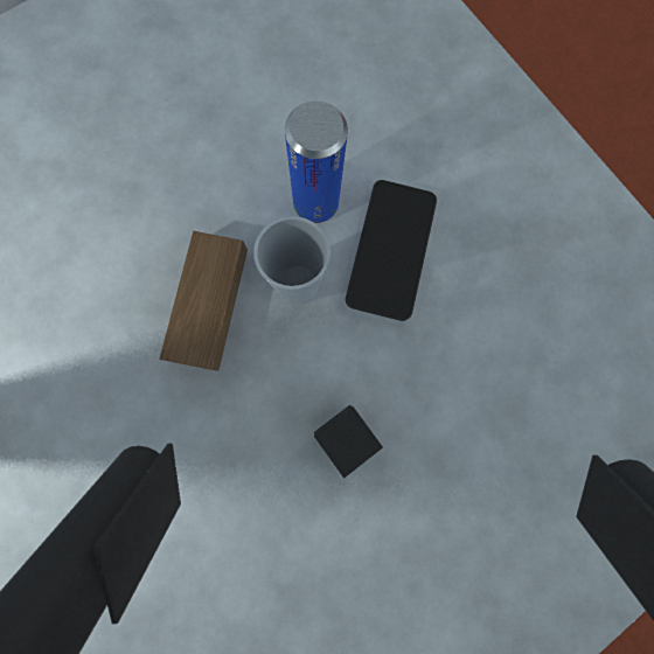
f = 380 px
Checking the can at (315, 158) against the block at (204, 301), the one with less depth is the can.
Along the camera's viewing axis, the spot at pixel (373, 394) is 415mm out.
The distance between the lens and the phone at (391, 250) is 433mm.
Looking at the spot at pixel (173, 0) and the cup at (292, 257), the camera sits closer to the cup at (292, 257).
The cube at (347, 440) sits 361mm from the camera.
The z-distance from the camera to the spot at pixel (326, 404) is 412mm.
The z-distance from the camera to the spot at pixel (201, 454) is 400mm.
